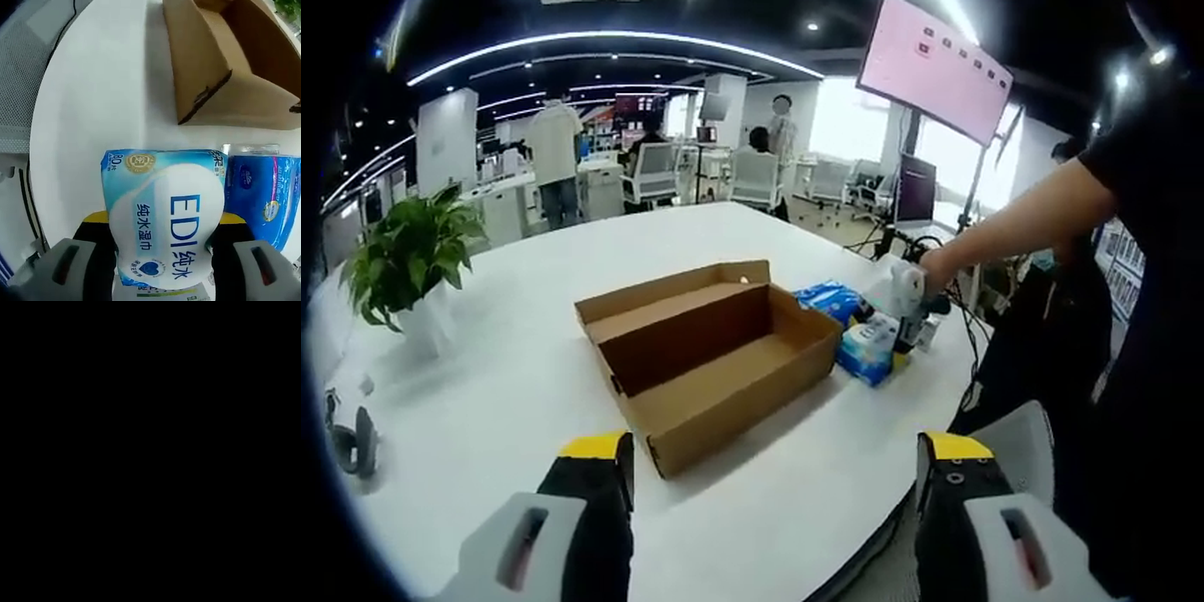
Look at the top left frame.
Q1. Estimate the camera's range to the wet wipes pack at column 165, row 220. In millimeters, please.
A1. 67 millimeters from the camera.

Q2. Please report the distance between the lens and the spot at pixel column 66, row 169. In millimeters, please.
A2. Roughly 126 millimeters from the viewpoint.

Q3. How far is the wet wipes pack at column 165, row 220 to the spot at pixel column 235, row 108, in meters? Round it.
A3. About 0.08 meters apart.

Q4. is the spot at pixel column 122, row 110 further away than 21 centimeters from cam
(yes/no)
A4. no

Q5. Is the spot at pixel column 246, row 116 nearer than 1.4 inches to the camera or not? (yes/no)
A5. no

